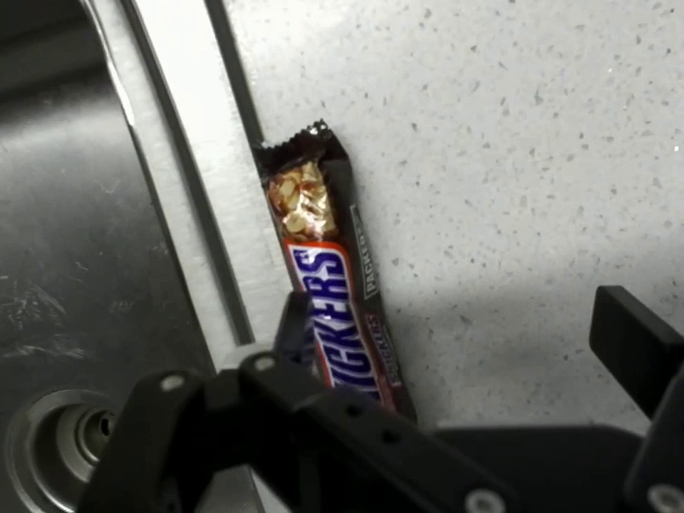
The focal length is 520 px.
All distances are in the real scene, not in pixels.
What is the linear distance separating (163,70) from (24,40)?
0.16 m

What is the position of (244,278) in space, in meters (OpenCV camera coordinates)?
(-0.040, 0.009, 0.215)

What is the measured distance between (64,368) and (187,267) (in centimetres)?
21.9

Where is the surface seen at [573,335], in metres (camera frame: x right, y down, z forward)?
(0.095, 0.032, 0.210)

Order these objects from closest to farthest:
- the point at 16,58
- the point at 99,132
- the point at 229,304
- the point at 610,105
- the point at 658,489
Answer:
the point at 658,489
the point at 610,105
the point at 229,304
the point at 16,58
the point at 99,132

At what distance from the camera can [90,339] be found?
37.4cm

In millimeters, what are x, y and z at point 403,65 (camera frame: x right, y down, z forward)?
(24, -74, 199)

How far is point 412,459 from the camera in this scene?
0.256 ft

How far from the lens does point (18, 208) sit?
0.36m

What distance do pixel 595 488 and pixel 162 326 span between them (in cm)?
33.2

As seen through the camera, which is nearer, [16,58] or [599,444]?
[599,444]

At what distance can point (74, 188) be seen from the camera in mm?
353

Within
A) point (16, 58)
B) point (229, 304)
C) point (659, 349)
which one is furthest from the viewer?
point (16, 58)

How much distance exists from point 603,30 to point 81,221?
326 millimetres

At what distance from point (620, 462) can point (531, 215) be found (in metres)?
0.13

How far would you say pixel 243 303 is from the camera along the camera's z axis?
0.22 metres

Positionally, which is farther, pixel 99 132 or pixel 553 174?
pixel 99 132

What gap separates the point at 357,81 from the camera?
0.20m

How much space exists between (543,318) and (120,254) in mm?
277

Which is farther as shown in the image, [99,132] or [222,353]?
[99,132]

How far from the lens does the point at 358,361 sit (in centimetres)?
18.9

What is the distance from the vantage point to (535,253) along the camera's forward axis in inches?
8.11

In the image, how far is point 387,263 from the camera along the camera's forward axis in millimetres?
212
